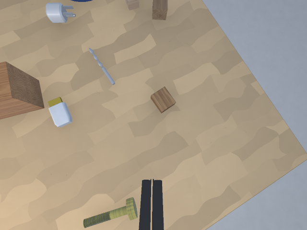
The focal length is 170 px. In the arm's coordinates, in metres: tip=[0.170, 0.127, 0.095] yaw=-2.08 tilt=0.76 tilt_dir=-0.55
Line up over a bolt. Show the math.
Bolt: pixel (113, 214)
Where the gripper would land if lowered vertically: (148, 160)
Error right in the picture ~ -0.048 m
Error up in the picture ~ -0.074 m
Picture right, in the arm's axes = (cos(yaw), sin(yaw)) = (cos(-2.08), sin(-2.08)) = (-0.487, -0.873)
Picture up, in the arm's axes = (-sin(yaw), cos(yaw)) = (0.873, -0.487)
Move = error right * picture right + error up * picture up = -0.048 * (-0.487, -0.873) + (-0.074) * (0.873, -0.487) = (-0.041, 0.078) m
Target = tip + move = (0.170, 0.127) + (-0.041, 0.078) = (0.129, 0.205) m
Distance to move = sqrt((-0.041)**2 + 0.078**2) = 0.088 m
Lined up already (within 0.02 m)? 0.088 >= 0.02, so no
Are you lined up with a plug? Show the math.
Plug: pixel (59, 112)
Where the gripper would land if lowered vertically: (148, 160)
Error right in the picture ~ -0.142 m
Error up in the picture ~ 0.074 m
Picture right, in the arm's axes = (cos(yaw), sin(yaw)) = (cos(-2.08), sin(-2.08)) = (-0.487, -0.873)
Picture up, in the arm's axes = (-sin(yaw), cos(yaw)) = (0.873, -0.487)
Move = error right * picture right + error up * picture up = -0.142 * (-0.487, -0.873) + 0.074 * (0.873, -0.487) = (0.134, 0.088) m
Target = tip + move = (0.170, 0.127) + (0.134, 0.088) = (0.304, 0.215) m
Distance to move = sqrt(0.134**2 + 0.088**2) = 0.160 m
Lined up (within 0.02 m)? 0.160 >= 0.02, so no
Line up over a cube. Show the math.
Cube: pixel (159, 9)
Where the gripper would land if lowered vertically: (148, 160)
Error right in the picture ~ 0.013 m
Error up in the picture ~ 0.256 m
Picture right, in the arm's axes = (cos(yaw), sin(yaw)) = (cos(-2.08), sin(-2.08)) = (-0.487, -0.873)
Picture up, in the arm's axes = (-sin(yaw), cos(yaw)) = (0.873, -0.487)
Move = error right * picture right + error up * picture up = 0.013 * (-0.487, -0.873) + 0.256 * (0.873, -0.487) = (0.217, -0.136) m
Target = tip + move = (0.170, 0.127) + (0.217, -0.136) = (0.387, -0.009) m
Distance to move = sqrt(0.217**2 + (-0.136)**2) = 0.256 m
Lined up already (within 0.02 m)? 0.256 >= 0.02, so no
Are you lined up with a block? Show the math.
Block: pixel (162, 99)
Where the gripper would land if lowered vertically: (148, 160)
Error right in the picture ~ 0.021 m
Error up in the picture ~ 0.099 m
Picture right, in the arm's axes = (cos(yaw), sin(yaw)) = (cos(-2.08), sin(-2.08)) = (-0.487, -0.873)
Picture up, in the arm's axes = (-sin(yaw), cos(yaw)) = (0.873, -0.487)
Move = error right * picture right + error up * picture up = 0.021 * (-0.487, -0.873) + 0.099 * (0.873, -0.487) = (0.076, -0.067) m
Target = tip + move = (0.170, 0.127) + (0.076, -0.067) = (0.246, 0.060) m
Distance to move = sqrt(0.076**2 + (-0.067)**2) = 0.101 m
Lined up (within 0.02 m)? 0.101 >= 0.02, so no
